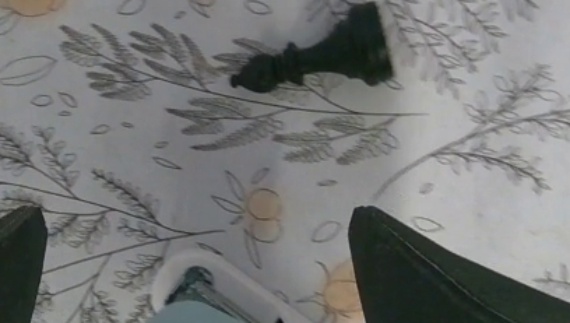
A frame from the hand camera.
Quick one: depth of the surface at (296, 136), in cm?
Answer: 18.9 centimeters
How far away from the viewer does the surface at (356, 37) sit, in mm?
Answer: 166 millimeters
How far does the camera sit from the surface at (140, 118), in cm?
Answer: 18.7 centimeters
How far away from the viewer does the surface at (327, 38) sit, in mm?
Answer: 176 millimeters
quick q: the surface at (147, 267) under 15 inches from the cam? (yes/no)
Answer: Yes
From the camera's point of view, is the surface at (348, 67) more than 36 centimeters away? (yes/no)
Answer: No
